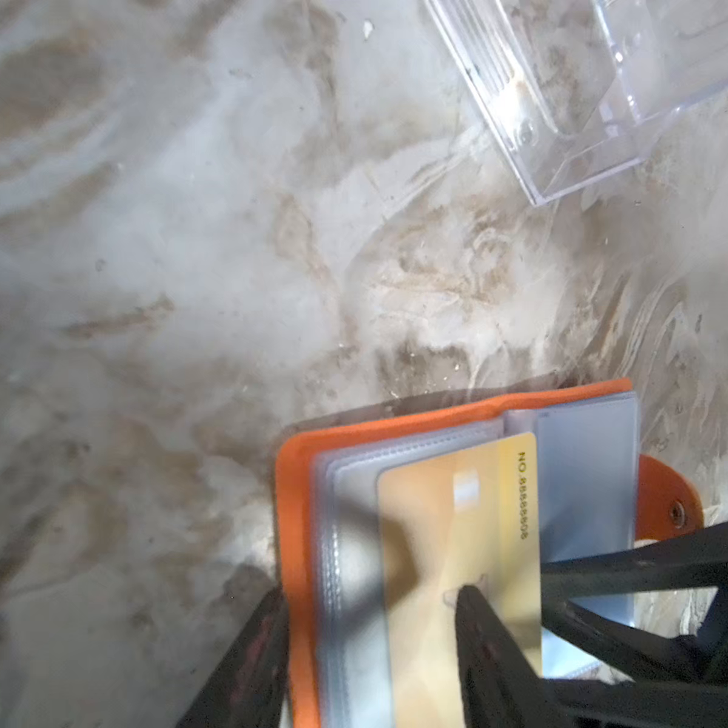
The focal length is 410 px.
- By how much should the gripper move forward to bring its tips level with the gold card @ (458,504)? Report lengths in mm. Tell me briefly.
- Around 22mm to go.
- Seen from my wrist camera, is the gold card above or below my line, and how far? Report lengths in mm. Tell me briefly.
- Offset is 12mm up.
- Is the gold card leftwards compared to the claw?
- No
